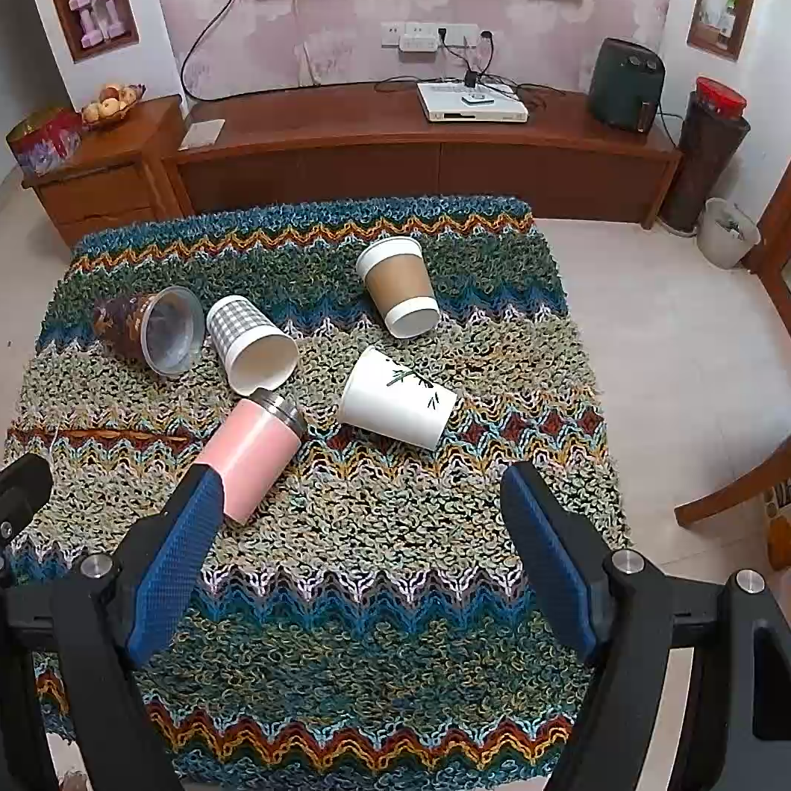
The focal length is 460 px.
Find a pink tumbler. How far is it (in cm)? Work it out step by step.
Location: (253, 448)
Endpoints: (216, 431), (279, 476)
Size in pixels = √((279 − 216)² + (476 − 431)²) = 77 px
Physical size ≈ 6.3 cm
Distance = focal length × physical size / size in pixels = 460 × 6.3 / 77 = 37.6 cm
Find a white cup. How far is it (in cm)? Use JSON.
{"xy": [398, 400], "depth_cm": 36.1}
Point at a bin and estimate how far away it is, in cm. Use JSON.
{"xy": [727, 232], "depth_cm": 126.4}
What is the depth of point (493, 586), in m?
0.327
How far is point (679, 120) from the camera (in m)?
1.300
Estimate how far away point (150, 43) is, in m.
1.172
